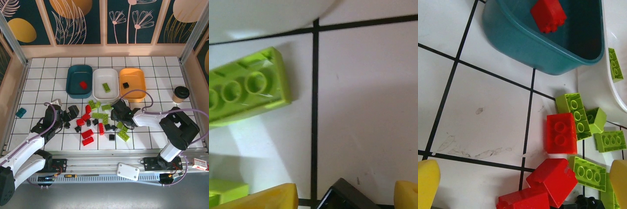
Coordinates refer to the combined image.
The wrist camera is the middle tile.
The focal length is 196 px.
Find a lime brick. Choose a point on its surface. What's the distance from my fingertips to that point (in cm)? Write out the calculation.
Where the fingertips would meet: pixel (345, 193), depth ~ 9.3 cm
Lime brick: pixel (234, 94), depth ~ 11.3 cm
Forward = object depth - fingertip depth = 11.3 - 9.3 = 2.0 cm
Right of the fingertips ~ -6.4 cm
Down from the fingertips ~ -5.0 cm
Straight-line distance = sqrt(forward**2 + right**2 + down**2) = sqrt(2.0**2 + (-6.4)**2 + (-5.0)**2) = 8.4 cm
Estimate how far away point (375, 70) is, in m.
0.106
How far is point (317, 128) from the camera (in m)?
0.110
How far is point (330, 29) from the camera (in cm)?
11.3
